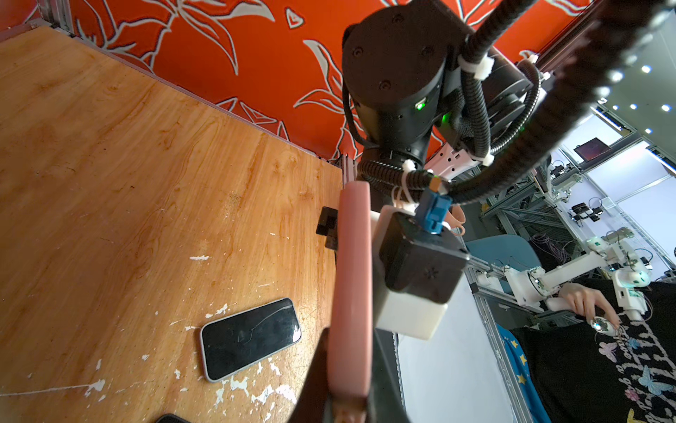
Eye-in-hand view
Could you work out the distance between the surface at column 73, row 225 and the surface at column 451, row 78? That's roughly 49.7 centimetres.
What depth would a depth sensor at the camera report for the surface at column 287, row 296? It's about 44.8 centimetres away.
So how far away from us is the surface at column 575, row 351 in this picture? It's roughly 77.3 centimetres from the lens.
